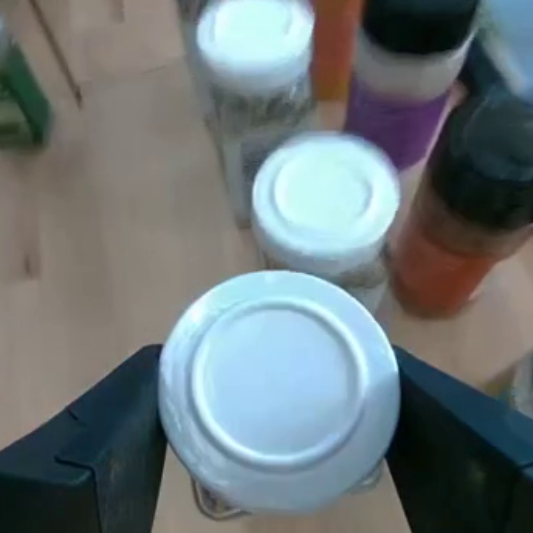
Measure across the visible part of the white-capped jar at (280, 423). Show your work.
True span ~ 4.4 cm
Edge pixels: (272, 272), (285, 512)
Apparent span = sqrt((285 - 272)**2 + (512 - 272)**2) = 240 px
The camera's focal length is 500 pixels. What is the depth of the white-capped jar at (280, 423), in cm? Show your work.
Distance = focal length * true span / apparent span = 500 * 4.4 / 240 = 9.2 cm
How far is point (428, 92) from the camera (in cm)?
20.7
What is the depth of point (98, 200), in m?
0.297
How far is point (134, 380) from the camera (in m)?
0.086
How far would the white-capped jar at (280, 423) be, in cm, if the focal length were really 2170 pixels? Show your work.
Distance = focal length * true span / apparent span = 2170 * 4.4 / 240 = 39.8 cm
